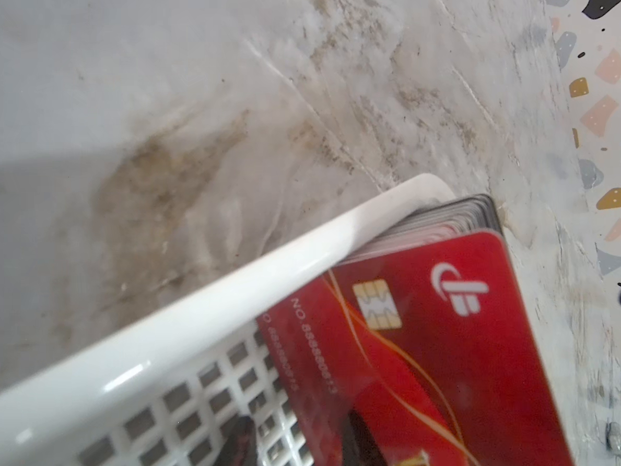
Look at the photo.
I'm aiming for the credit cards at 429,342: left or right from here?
right

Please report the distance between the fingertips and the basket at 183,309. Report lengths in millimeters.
61

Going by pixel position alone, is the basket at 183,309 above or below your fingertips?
above

